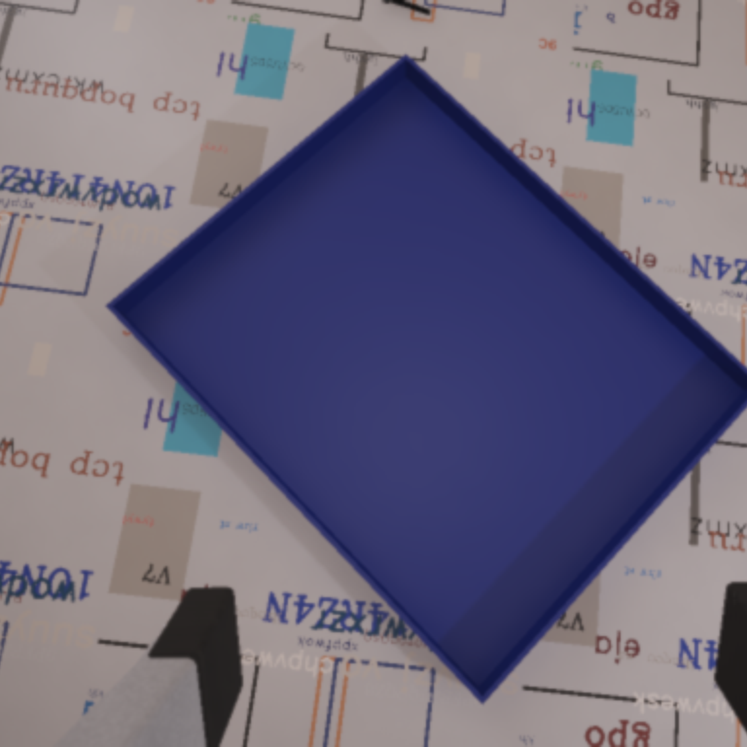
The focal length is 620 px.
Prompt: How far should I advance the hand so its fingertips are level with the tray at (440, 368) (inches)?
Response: 8.8 inches from the fingertips.

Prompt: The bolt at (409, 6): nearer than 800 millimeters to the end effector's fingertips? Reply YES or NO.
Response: YES.

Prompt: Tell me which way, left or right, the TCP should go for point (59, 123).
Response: Left, that's it.

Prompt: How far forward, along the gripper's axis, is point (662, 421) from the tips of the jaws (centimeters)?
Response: Around 21.5 centimeters to go.

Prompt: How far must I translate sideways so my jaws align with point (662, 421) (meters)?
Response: Best guess: 0.118 meters right.

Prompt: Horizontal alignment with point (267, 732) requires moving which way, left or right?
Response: Point (267, 732)? left.

